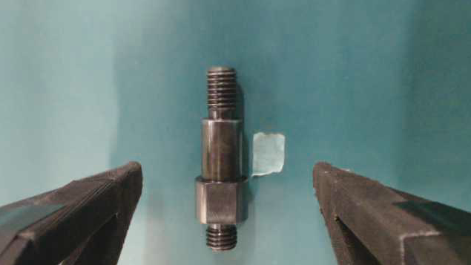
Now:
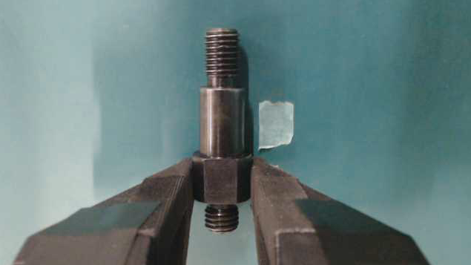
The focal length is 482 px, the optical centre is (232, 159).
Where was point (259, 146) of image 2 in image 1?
[253, 173]
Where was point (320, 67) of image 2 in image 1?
[309, 104]
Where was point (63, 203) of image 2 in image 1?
hidden
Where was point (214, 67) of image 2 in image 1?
[215, 101]
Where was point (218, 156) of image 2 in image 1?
[218, 181]
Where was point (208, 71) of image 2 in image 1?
[209, 105]
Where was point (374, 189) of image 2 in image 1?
hidden
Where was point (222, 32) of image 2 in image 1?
[221, 70]
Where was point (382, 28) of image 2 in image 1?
[364, 70]
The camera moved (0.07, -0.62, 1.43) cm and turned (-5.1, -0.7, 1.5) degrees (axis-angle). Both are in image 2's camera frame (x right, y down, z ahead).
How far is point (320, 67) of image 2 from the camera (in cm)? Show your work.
In image 1: (309, 104)
Lens distortion: small
Without the rotation = (309, 104) rotated by (5.1, 0.7, -1.5) degrees = (314, 58)
Disparity in y = 58 - 67 = -9 px, too small to triangulate
Depth by eye ≈ 15.3 cm
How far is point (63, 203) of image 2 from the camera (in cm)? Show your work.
In image 1: hidden, so can't triangulate
Depth by eye ≈ 16.8 cm
